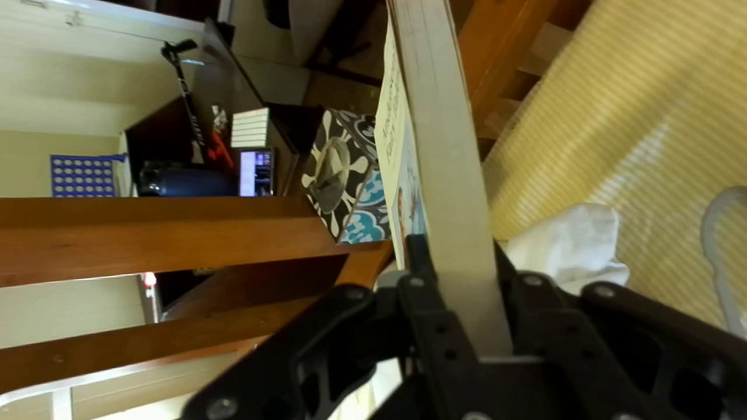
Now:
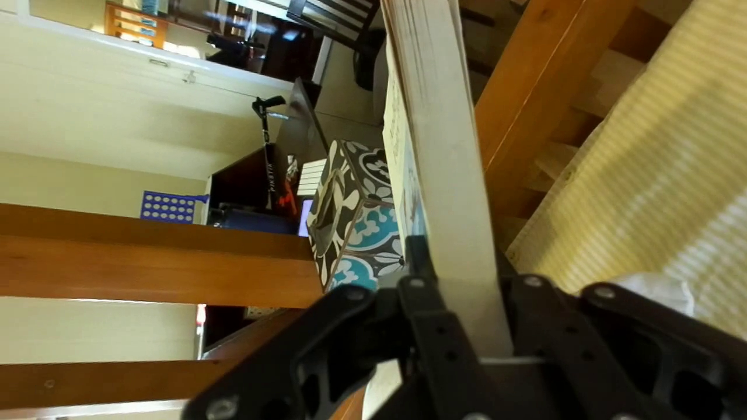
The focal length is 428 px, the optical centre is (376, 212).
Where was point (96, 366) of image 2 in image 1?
[97, 337]
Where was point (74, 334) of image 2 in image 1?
[5, 315]
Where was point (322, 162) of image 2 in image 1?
[258, 113]
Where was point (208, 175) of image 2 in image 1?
[118, 131]
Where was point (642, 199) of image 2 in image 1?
[573, 144]
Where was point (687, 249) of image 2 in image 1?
[606, 181]
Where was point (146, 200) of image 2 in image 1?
[54, 166]
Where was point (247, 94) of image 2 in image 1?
[147, 37]
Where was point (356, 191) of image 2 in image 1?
[363, 157]
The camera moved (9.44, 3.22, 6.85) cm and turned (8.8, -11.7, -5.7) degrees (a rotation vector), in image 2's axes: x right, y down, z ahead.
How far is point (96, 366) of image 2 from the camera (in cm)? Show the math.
Same point in image 1: (97, 337)
Lens distortion: small
Corrected for the turn = (97, 337) rotated by (-8.8, 11.7, 5.7) degrees = (185, 371)
Parallax in x = 185 − 96 = 89 px
Pixels from centre = 185 − 376 = -191 px
Depth = (focal length × move right − pixels from centre × move ahead) / parallax = (428 × 9.44 − (-191) × 6.85) / 89 = (4040.32 − (-1308.35)) / 89 = 5348.67 / 89 = 60.1 cm
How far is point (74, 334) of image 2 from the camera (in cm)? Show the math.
Same point in image 1: (5, 315)
Lens distortion: small
Corrected for the turn = (5, 315) rotated by (-8.8, 11.7, 5.7) degrees = (116, 337)
Parallax in x = 116 − 74 = 42 px
Pixels from centre = 116 − 376 = -260 px
Depth = (focal length × move right − pixels from centre × move ahead) / parallax = (428 × 9.44 − (-260) × 6.85) / 42 = (4040.32 − (-1781)) / 42 = 5821.32 / 42 = 138.6 cm
